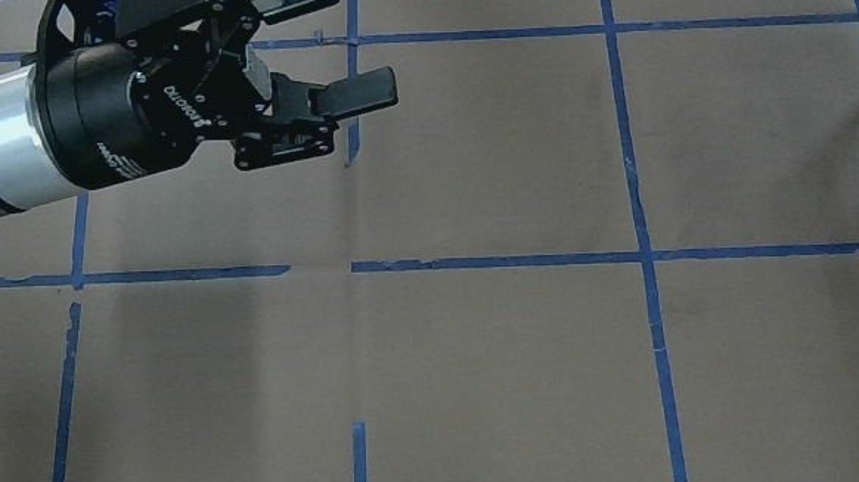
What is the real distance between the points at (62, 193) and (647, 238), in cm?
52.2
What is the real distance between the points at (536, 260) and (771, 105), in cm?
26.6
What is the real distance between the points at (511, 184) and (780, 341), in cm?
25.5
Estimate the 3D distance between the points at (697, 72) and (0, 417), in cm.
68.5
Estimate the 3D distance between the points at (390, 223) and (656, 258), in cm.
22.7
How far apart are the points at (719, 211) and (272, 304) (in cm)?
39.3
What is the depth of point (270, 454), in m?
0.822
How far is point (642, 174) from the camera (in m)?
0.905
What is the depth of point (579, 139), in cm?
92.4
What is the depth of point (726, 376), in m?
0.829
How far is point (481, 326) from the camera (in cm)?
85.7
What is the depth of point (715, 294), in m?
0.861
